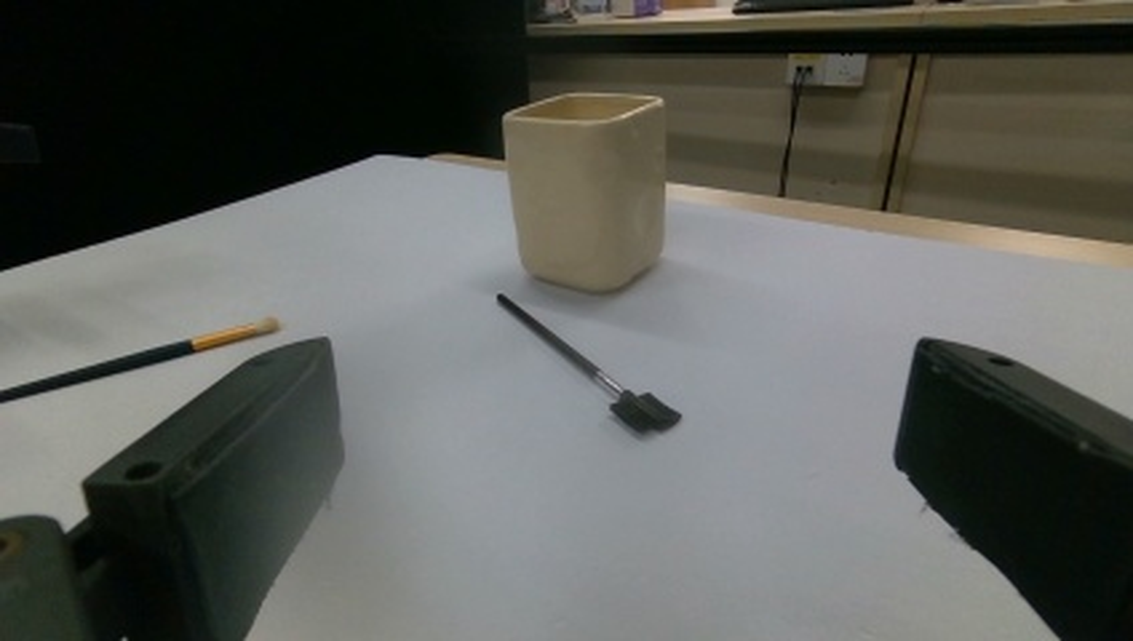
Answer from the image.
Prompt: how far and which way, in camera directions (left/right, up/down, forward/back), is the thin black brush near 583,364 from the cream square cup near 586,188?
(a) 2mm left, 99mm up, 29mm back
(b) 2mm left, 99mm down, 29mm back
Response: (b) 2mm left, 99mm down, 29mm back

Prompt: Quick check: is the cream square cup too wide for fingers that open to 40mm?
(a) No
(b) Yes
Response: (b) Yes

